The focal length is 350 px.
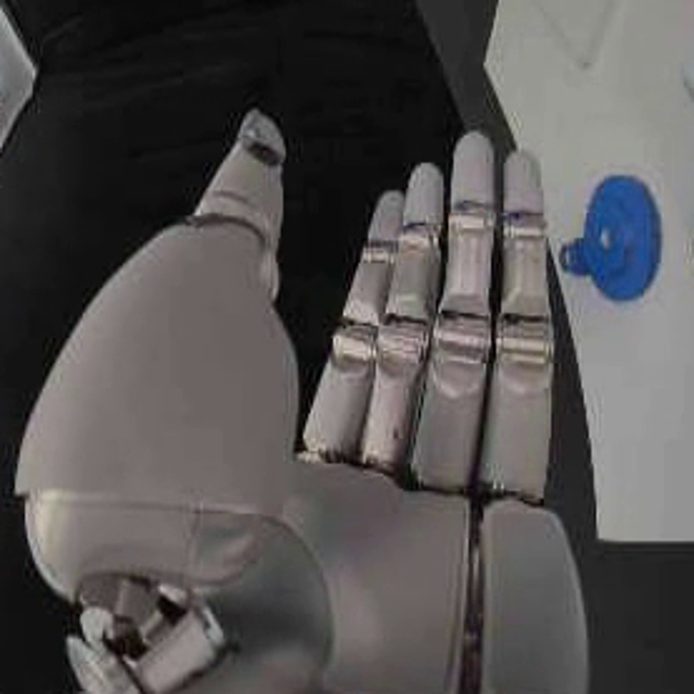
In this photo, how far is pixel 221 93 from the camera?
851mm

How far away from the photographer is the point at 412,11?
36.68 inches

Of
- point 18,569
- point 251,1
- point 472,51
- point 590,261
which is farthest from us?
point 251,1

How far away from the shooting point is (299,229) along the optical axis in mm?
737

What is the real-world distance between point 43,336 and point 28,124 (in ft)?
3.031

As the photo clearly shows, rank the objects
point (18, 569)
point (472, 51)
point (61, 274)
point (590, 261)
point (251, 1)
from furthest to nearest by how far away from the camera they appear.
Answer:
point (251, 1) → point (61, 274) → point (18, 569) → point (472, 51) → point (590, 261)

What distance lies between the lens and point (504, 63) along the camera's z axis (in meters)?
0.281

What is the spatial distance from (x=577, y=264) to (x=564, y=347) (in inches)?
2.73

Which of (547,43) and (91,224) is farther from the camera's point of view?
(91,224)

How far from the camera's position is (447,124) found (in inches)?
31.86

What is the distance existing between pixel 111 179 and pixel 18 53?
927 millimetres

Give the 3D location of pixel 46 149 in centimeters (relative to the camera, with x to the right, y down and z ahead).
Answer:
(-110.1, -54.6, 83.0)

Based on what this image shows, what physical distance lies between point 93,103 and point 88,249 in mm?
568

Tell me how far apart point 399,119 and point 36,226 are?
1.152 m

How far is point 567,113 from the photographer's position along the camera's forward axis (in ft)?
0.672

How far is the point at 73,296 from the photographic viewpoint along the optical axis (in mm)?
694

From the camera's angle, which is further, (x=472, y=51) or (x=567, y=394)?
(x=472, y=51)

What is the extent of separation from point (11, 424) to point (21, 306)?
28.4 centimetres

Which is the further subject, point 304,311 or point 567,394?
point 304,311

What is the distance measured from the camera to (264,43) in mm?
906

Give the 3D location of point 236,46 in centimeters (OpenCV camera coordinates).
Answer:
(-35.3, -80.7, 90.8)

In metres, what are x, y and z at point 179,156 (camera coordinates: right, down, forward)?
(-0.461, -0.416, 0.795)

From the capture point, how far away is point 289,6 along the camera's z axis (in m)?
0.956
